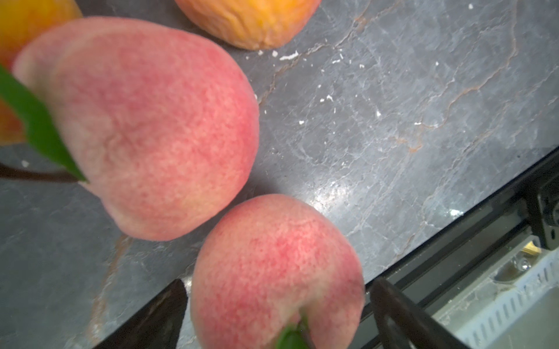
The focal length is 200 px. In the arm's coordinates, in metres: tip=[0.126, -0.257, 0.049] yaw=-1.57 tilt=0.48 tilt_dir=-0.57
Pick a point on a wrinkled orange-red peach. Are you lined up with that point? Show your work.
Wrinkled orange-red peach: pixel (255, 24)
Going straight down, the gripper lands at: (277, 287)
Error right in the picture ~ -0.010 m
Error up in the picture ~ 0.112 m
Picture right, in the arm's axes = (cos(yaw), sin(yaw)) = (cos(-1.57), sin(-1.57)) = (0.001, -1.000)
Picture up, in the arm's axes = (-sin(yaw), cos(yaw)) = (1.000, 0.001)
Move = error right * picture right + error up * picture up = -0.010 * (0.001, -1.000) + 0.112 * (1.000, 0.001) = (0.112, 0.010) m
New position = tip + move = (0.126, -0.257) + (0.112, 0.010) = (0.238, -0.247) m
Length of the move = sqrt(0.112**2 + 0.010**2) = 0.112 m
Lined up (within 0.02 m)? 0.112 >= 0.02, so no
